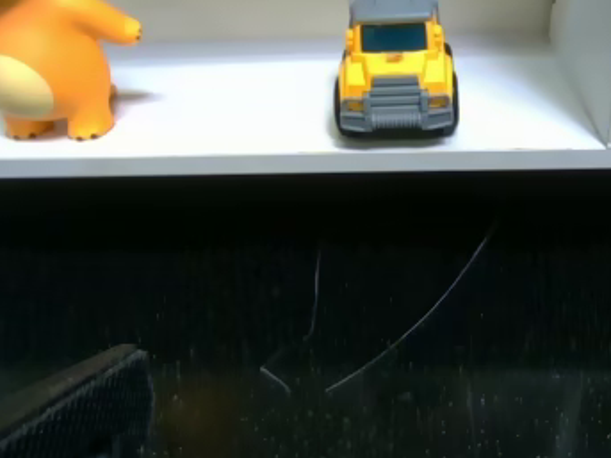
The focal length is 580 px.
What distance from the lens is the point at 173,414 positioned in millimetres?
294

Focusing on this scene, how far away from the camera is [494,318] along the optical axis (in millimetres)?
311

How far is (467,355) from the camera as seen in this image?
294 mm

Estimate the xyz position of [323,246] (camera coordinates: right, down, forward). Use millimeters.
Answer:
(13, 12, 390)

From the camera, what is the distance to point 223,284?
1.222ft

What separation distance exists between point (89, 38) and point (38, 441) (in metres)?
0.294

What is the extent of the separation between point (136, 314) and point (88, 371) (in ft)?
0.907

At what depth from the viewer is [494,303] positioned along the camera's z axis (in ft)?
1.051

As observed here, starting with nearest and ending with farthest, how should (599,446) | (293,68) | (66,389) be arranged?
(66,389), (599,446), (293,68)

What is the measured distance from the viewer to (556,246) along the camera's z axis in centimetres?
35.2

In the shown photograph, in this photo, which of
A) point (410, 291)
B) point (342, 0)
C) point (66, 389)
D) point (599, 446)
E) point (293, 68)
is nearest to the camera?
point (66, 389)

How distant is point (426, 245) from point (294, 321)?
4.04 inches

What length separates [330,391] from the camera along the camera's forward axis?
0.289 metres

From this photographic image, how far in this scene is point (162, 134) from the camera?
33.9 centimetres

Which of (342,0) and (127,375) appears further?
(342,0)

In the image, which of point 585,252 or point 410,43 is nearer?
point 410,43

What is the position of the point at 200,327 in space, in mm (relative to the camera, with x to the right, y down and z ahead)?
(-58, 56, 343)

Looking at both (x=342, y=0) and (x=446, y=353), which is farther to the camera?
(x=342, y=0)

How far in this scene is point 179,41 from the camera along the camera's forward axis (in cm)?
48.2

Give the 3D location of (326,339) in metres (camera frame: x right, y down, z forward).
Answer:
(0.013, 0.060, 0.319)

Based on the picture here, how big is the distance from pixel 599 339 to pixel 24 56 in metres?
0.331

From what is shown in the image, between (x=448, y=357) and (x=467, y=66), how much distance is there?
0.195 m

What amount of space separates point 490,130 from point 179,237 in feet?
0.757
